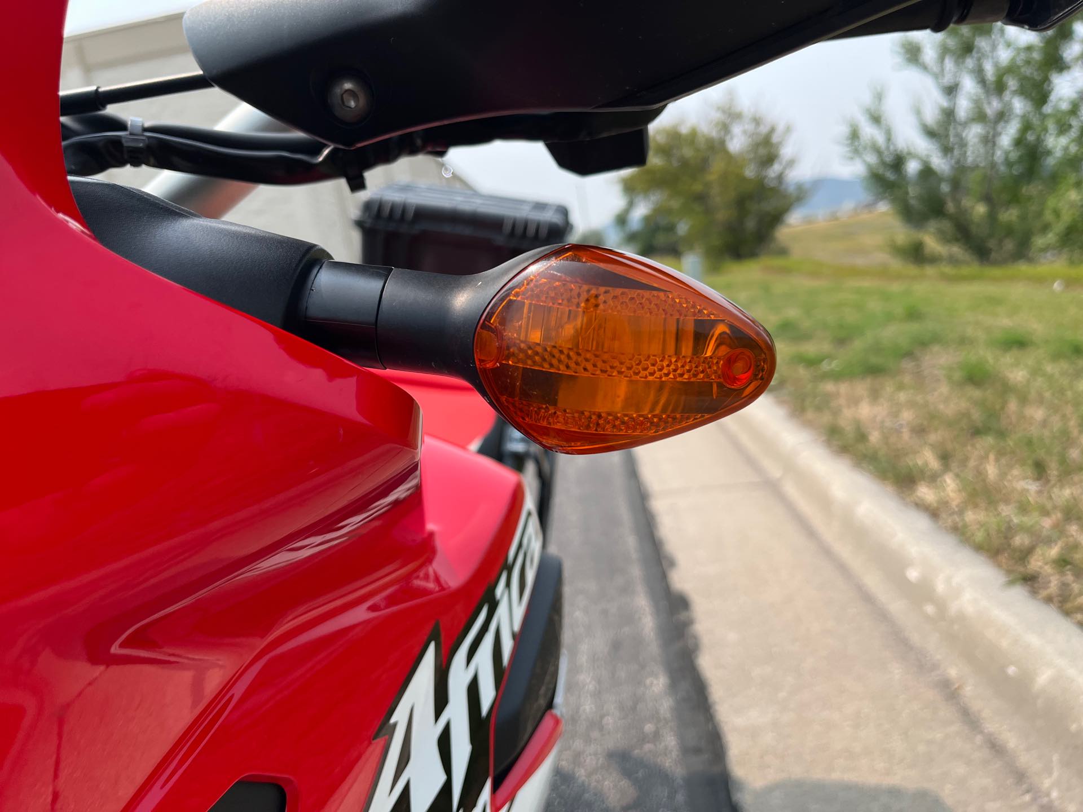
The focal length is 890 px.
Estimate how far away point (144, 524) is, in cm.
24.1
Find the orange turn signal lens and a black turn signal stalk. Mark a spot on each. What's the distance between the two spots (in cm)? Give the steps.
Orange turn signal lens: at (616, 352), depth ~ 27.1 cm
Black turn signal stalk: at (402, 313), depth ~ 27.5 cm
Gap in the image plane ~ 6.7 cm
Depth gap = 27.5 - 27.1 = 0.4 cm
Total distance = sqrt(gap in the image plane**2 + depth gap**2) = sqrt(6.7**2 + 0.4**2) = 6.7 cm
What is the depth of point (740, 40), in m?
0.270
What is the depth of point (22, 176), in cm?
24.8
